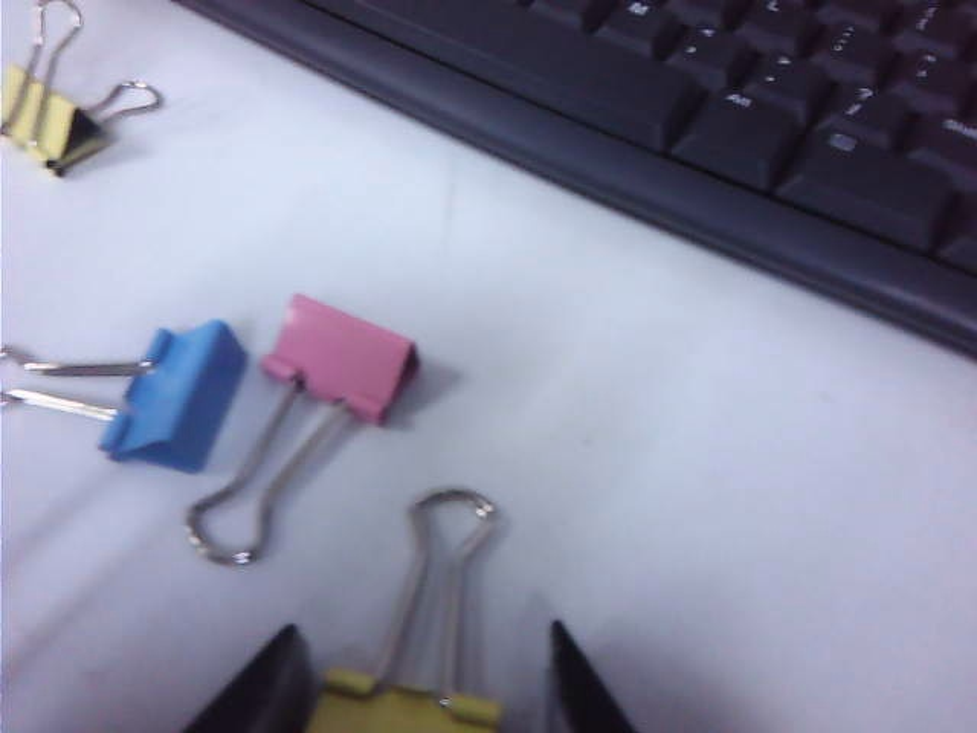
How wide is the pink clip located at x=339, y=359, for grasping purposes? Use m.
0.016 m

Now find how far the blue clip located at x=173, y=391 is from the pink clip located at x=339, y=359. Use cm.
2.9 cm

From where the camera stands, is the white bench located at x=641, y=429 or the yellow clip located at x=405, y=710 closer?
the yellow clip

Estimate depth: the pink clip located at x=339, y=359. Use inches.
5.0 in

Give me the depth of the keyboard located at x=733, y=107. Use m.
0.153 m

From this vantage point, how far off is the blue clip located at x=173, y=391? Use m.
0.121 m

